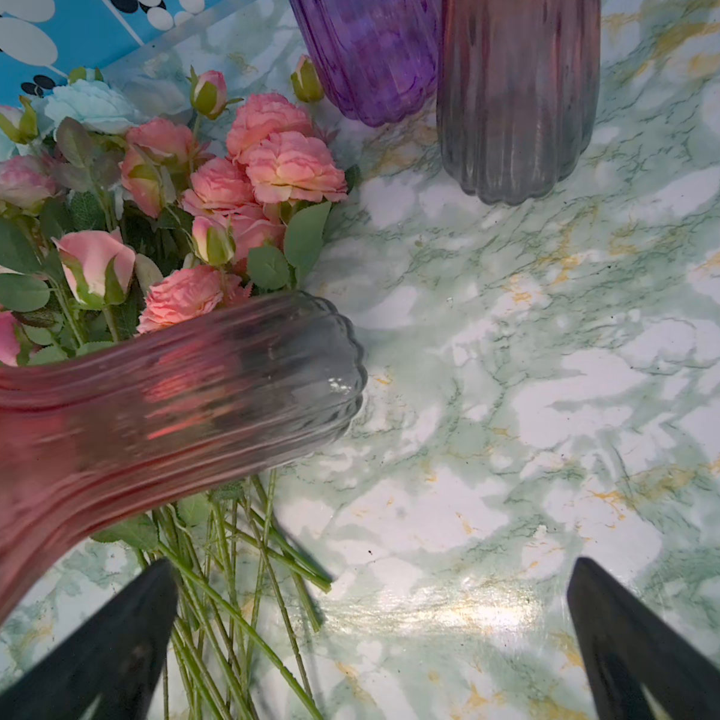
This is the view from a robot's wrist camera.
Along the approach direction, how far must the gripper still advance to reach the pale blue flower at pixel x=86, y=104? Tell me briefly.
Answer:
Estimated 27.9 centimeters.
What's the lateral misalignment of the pale blue flower at pixel x=86, y=104 relative to the jaws? Tell me briefly.
Answer:
20.8 centimeters to the left, more or less.
In the wrist camera, up or down from the end effector centerline, how far is the pale blue flower at pixel x=86, y=104? Tell me briefly.
Answer:
Roughly 10.9 centimeters up.
